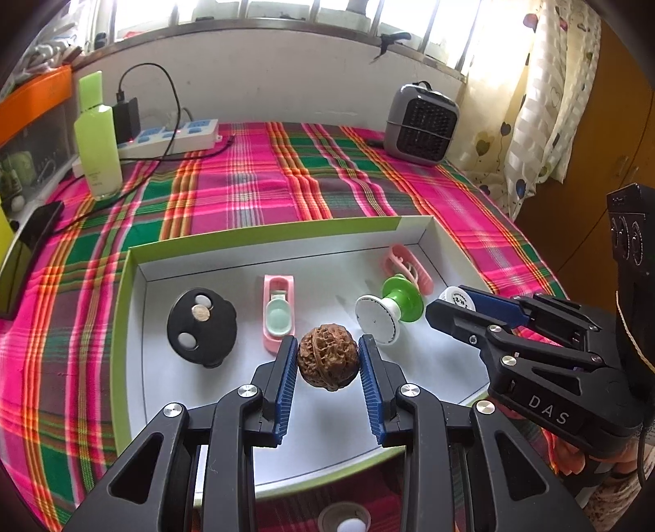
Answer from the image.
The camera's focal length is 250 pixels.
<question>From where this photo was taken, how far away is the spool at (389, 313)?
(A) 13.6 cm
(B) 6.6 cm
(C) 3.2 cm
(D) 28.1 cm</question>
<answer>A</answer>
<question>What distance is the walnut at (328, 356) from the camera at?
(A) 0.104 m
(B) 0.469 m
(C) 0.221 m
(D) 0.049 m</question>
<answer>A</answer>
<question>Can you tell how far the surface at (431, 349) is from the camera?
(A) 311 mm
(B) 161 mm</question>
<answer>B</answer>
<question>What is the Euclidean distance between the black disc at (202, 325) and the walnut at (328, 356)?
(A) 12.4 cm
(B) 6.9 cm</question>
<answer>B</answer>
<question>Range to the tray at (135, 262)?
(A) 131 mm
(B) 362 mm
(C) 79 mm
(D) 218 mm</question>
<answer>A</answer>
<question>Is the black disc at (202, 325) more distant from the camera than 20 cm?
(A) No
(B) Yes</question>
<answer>A</answer>
